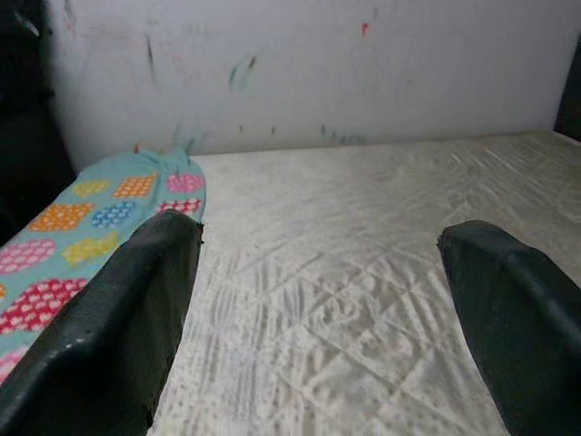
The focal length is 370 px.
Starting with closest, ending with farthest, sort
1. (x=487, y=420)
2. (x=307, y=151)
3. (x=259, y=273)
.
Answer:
(x=487, y=420) → (x=259, y=273) → (x=307, y=151)

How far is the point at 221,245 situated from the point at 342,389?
0.426 meters

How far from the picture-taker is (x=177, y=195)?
104.3cm

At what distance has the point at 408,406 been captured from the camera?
475 mm

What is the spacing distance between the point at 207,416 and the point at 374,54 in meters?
1.136

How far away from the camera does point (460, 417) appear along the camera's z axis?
459 millimetres

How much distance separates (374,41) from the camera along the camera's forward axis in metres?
1.186

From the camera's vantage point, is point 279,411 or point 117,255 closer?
point 117,255

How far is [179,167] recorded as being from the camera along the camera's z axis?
119.5 cm

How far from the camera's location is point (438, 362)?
0.528 m

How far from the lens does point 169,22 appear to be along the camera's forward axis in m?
1.159

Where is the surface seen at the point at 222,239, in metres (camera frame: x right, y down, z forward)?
(-0.156, 0.054, 0.844)

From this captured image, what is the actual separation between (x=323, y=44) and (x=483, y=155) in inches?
24.34

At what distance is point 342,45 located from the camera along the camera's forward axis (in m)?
1.194

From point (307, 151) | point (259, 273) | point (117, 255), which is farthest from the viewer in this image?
point (307, 151)

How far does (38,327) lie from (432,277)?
707mm

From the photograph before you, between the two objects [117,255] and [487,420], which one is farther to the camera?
[487,420]

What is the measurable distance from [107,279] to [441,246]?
84 mm

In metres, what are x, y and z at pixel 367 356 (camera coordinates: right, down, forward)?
(0.112, 0.208, 0.545)

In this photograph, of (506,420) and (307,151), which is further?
(307,151)

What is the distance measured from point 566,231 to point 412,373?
1.754ft

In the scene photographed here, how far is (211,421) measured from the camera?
476 millimetres

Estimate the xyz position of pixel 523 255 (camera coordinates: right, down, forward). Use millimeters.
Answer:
(47, 8, 75)
